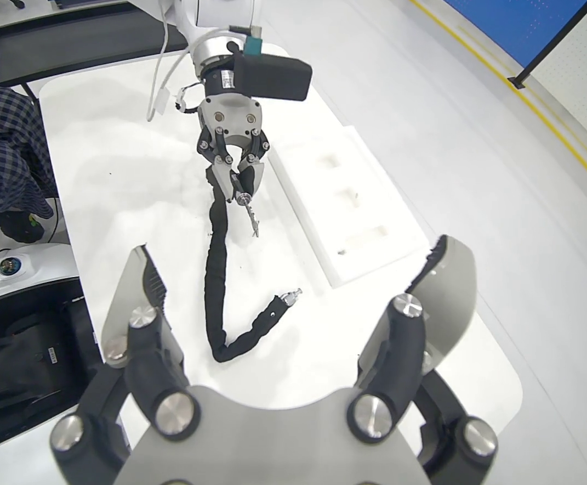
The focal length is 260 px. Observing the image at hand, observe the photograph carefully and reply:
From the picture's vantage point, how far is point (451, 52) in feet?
6.810

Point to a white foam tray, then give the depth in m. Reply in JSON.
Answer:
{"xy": [349, 208], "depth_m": 0.510}

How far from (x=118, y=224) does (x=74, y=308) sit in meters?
0.434

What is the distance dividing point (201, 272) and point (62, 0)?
216.0cm

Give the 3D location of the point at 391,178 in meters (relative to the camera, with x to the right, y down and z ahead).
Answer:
(0.519, -0.347, 1.412)

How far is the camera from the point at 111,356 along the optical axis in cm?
7.4

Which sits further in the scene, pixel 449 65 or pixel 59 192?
pixel 449 65

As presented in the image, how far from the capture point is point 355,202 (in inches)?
20.39

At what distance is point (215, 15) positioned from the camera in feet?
0.911

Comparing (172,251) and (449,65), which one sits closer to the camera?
(172,251)

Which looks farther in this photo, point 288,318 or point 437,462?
point 288,318

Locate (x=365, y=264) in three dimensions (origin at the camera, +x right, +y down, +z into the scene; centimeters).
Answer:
(12.2, 3.9, 46.3)

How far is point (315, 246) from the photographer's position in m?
0.472

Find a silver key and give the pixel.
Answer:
(251,216)

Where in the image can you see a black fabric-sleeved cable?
[216, 277]

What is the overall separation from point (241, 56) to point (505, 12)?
298.4 cm

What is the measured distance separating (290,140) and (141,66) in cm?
40.5

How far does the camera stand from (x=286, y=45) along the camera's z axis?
1.633 metres

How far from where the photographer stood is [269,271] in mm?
457

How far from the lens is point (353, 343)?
0.444 meters
